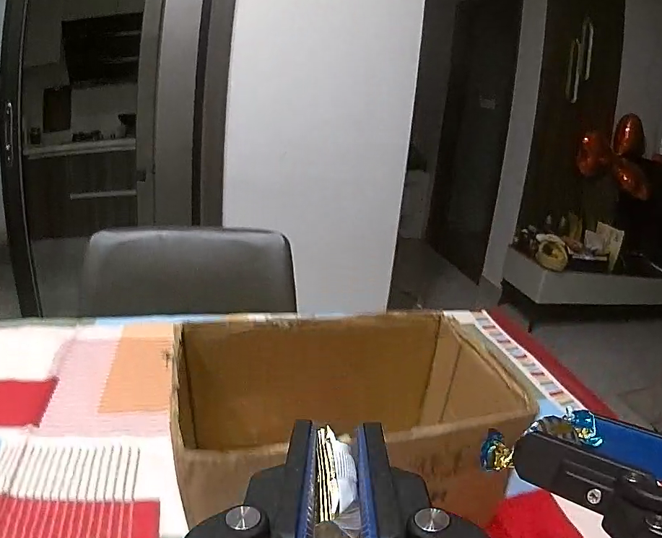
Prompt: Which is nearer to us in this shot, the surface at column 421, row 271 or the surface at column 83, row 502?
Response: The surface at column 83, row 502

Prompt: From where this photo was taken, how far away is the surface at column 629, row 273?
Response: 2.40 m

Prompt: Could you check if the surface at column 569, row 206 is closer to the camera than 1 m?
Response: No

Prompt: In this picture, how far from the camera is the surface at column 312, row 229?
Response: 1.47 m

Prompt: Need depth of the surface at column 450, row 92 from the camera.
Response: 3.33 m

